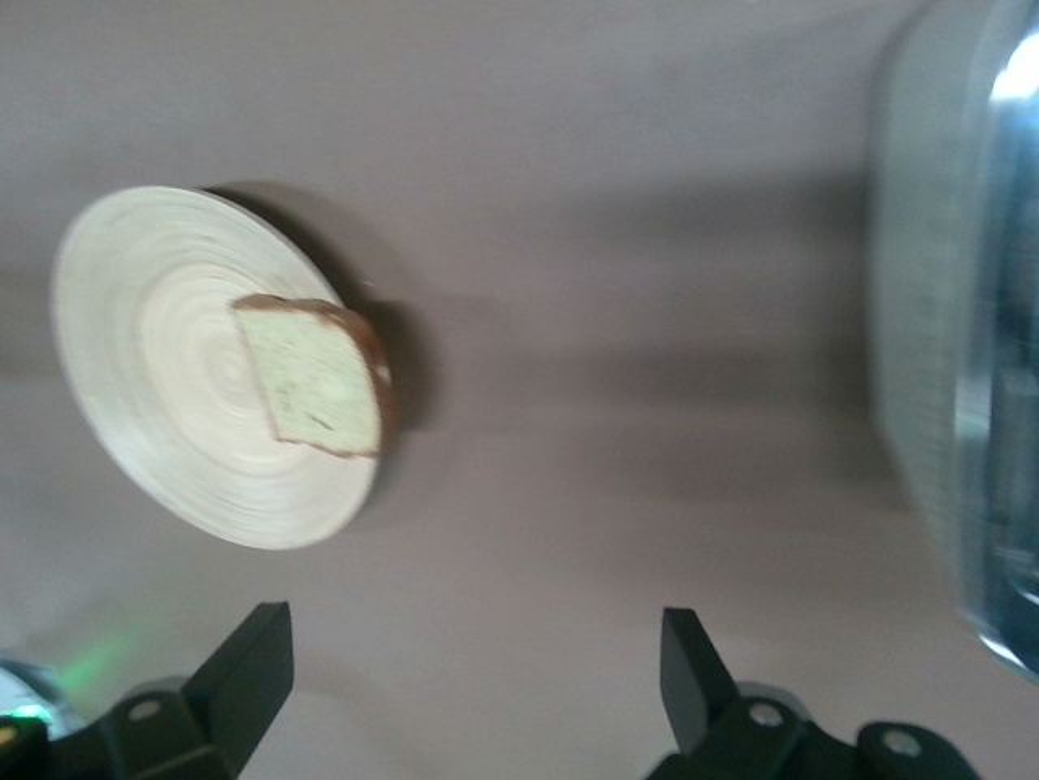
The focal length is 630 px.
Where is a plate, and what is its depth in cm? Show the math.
Position in the image: (146, 390)
Edge pixels: (168, 186), (249, 545)
Apparent span = sqrt((249 - 168)^2 + (545 - 186)^2) = 368 px
Actual span: about 30.2 cm
Depth = focal length * actual span / apparent span = 630 * 30.2 / 368 = 51.7 cm
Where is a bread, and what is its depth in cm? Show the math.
Position in the image: (317, 382)
Edge pixels: (297, 300), (351, 457)
Apparent span = sqrt((351 - 297)^2 + (457 - 300)^2) = 166 px
Actual span: about 11.6 cm
Depth = focal length * actual span / apparent span = 630 * 11.6 / 166 = 44.0 cm
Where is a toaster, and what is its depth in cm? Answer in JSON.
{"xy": [958, 372], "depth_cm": 19.5}
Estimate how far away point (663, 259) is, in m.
0.381
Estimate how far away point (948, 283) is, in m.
0.198
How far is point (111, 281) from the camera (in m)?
0.493
